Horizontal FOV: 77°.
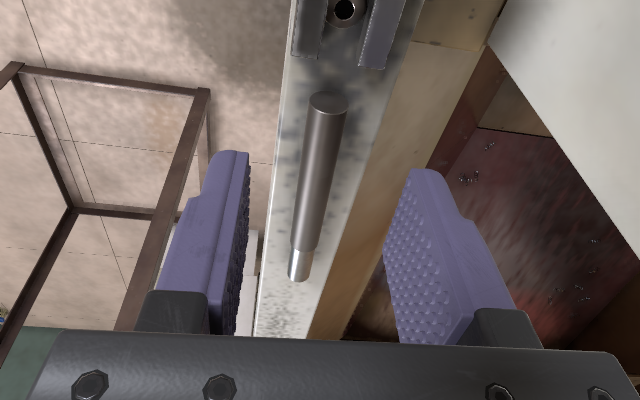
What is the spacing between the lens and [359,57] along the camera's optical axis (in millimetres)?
125

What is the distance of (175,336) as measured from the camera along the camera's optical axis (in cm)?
6.3

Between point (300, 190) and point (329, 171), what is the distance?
0.66 inches

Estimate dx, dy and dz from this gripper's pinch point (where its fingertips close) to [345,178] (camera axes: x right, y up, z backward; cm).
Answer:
(1.0, 1.1, -4.3)

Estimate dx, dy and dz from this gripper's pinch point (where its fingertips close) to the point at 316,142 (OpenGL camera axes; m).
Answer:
(-0.002, 0.022, -0.011)

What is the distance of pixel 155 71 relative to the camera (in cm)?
101.1

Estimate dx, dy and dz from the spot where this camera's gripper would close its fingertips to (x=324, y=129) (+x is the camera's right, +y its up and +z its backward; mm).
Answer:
(1, 26, -6)

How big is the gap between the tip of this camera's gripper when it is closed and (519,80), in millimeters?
99

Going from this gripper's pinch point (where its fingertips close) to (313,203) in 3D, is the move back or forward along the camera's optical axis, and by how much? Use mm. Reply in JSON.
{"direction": "forward", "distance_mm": 34}

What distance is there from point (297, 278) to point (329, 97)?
0.106 meters

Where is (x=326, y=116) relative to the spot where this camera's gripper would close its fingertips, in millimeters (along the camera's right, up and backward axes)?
(1, 30, -2)

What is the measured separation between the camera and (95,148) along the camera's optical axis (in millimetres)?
1195

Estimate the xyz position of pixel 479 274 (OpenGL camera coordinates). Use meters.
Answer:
(0.036, -0.017, -0.091)

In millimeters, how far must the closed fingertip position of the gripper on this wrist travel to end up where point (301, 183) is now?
32

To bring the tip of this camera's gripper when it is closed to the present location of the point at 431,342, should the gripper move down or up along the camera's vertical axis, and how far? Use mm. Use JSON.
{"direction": "down", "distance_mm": 32}

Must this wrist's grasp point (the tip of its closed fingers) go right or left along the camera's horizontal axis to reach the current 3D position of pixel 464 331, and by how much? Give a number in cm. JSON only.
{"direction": "right", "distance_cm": 3.0}

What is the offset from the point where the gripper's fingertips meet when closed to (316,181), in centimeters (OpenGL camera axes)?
(-0.2, 0.9, -2.5)

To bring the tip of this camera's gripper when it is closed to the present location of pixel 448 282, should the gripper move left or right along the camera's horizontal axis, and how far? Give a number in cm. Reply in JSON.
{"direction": "right", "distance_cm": 2.8}

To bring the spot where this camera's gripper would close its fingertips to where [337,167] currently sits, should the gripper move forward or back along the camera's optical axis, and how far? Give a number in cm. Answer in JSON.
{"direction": "forward", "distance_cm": 3.8}
